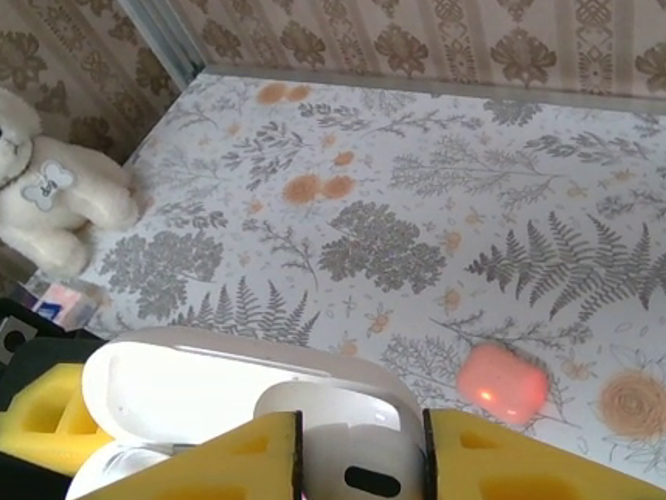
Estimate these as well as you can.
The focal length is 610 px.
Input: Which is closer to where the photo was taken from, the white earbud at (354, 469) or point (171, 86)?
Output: the white earbud at (354, 469)
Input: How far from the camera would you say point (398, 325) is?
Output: around 500mm
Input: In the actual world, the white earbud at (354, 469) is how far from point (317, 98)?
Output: around 658mm
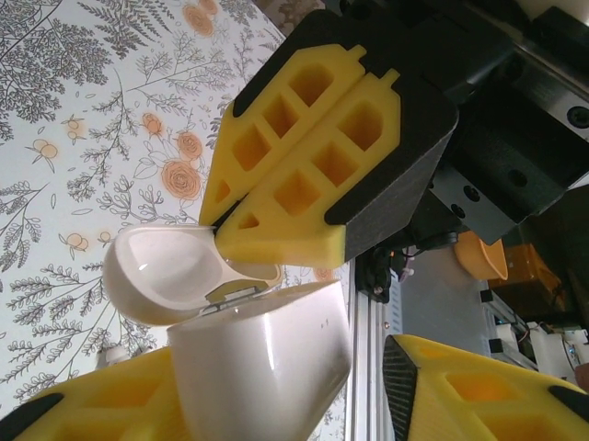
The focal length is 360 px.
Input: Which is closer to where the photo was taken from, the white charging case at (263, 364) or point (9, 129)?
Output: the white charging case at (263, 364)
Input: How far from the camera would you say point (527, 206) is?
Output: around 106mm
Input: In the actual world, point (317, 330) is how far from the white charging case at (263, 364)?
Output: around 22mm
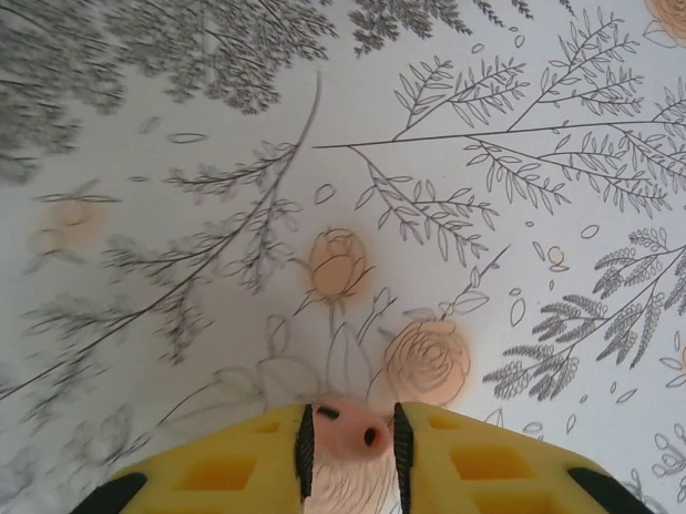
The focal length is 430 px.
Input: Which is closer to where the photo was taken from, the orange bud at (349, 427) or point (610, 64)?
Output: the orange bud at (349, 427)
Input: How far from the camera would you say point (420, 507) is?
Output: around 75mm
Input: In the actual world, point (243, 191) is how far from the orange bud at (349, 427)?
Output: around 69mm
